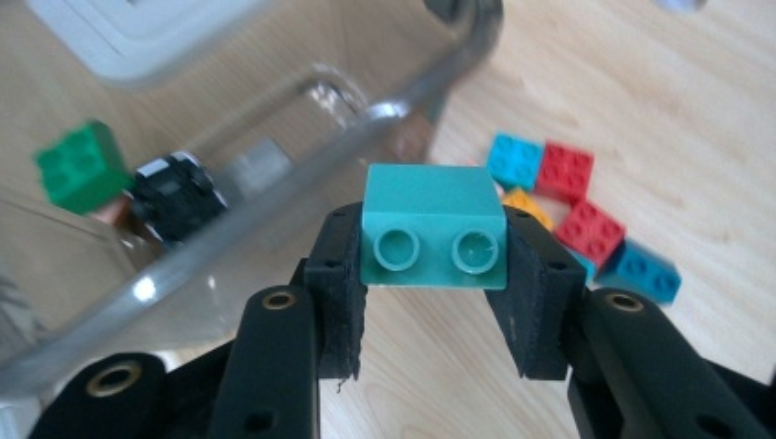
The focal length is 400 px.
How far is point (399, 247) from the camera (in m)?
0.10
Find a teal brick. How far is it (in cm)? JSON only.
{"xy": [431, 235], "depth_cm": 9.4}
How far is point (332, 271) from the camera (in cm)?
7.4
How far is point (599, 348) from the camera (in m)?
0.06
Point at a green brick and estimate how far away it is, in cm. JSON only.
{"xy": [81, 165], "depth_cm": 19.4}
